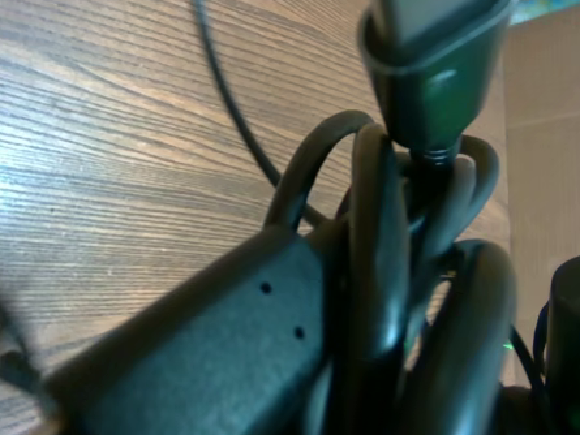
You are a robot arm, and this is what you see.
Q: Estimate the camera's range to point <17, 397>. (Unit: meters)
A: 0.225 metres
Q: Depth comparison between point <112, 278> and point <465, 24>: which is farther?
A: Point <112, 278>
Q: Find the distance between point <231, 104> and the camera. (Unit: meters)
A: 0.355 metres
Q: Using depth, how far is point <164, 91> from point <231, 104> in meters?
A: 0.064 metres
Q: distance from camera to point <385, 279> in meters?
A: 0.083 metres
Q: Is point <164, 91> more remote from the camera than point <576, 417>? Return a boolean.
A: True
